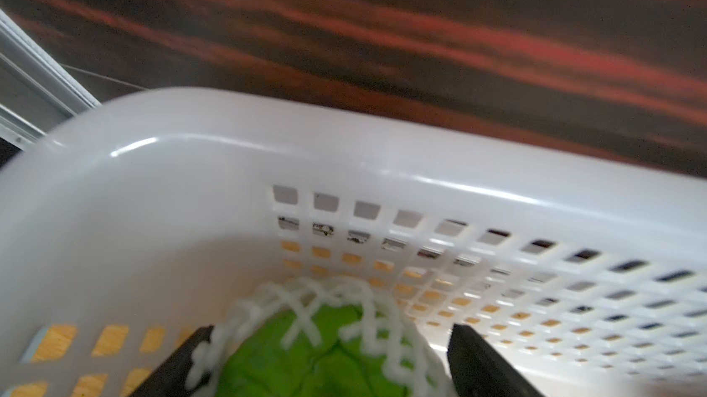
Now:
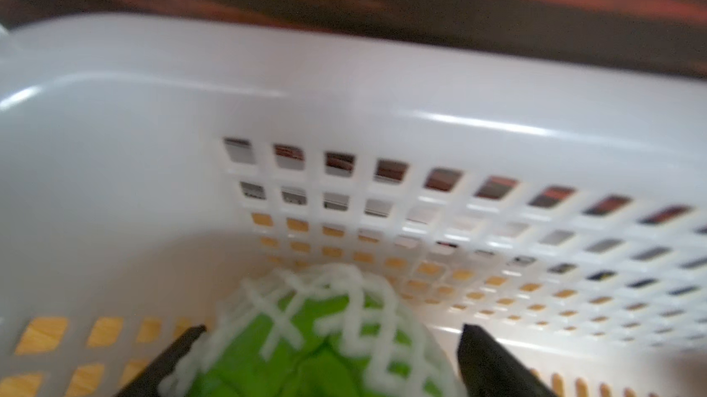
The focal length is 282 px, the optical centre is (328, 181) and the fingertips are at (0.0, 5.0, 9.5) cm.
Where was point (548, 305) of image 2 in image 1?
[536, 332]
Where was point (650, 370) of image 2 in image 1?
[627, 395]
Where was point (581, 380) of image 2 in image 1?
out of view
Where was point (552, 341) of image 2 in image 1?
[539, 365]
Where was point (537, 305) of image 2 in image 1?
[526, 332]
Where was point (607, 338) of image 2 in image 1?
[589, 365]
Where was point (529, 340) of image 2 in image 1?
[519, 363]
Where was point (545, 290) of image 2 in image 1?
[533, 319]
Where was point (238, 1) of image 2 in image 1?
[272, 56]
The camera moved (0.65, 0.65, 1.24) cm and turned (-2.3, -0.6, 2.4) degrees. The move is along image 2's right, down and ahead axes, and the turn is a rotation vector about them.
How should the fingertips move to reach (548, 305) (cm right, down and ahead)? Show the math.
Same point in image 1: (536, 332)
Lens distortion: small
With the camera's turn undone = (536, 332) rotated by (2.3, 0.6, -2.4) degrees = (542, 310)
Shift in x = 542 - 548 = -6 px, too small to triangulate
Depth ≈ 9.7 cm
Right of the camera ≈ 7.6 cm
Down from the camera ≈ 4.0 cm
From the fingertips = (right, down, depth) - fingertips = (7.6, 4.0, 9.7) - (0.0, 5.0, 9.5) = (7.6, -1.0, 0.2) cm
Is that point where the fingertips would close? no
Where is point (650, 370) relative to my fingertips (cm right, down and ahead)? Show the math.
Same point in image 1: (627, 395)
Lens distortion: small
With the camera's turn undone = (627, 395) rotated by (2.3, 0.6, -2.4) degrees = (633, 368)
Shift in x = 633 - 650 = -17 px
Pixels from centre = 633 - 328 = 305 px
Depth = (focal length × move right - pixels from centre × move ahead) / shift = (282 × 0.65 - 305 × 1.24) / (-17) = (183.3 - 378.2) / (-17) = -194.9 / (-17) = 11.5 cm
Right of the camera ≈ 13.2 cm
Down from the camera ≈ 7.3 cm
From the fingertips = (right, down, depth) - fingertips = (13.2, 7.3, 11.5) - (0.0, 5.0, 9.5) = (13.2, 2.3, 2.0) cm
Is that point where the fingertips would close? no
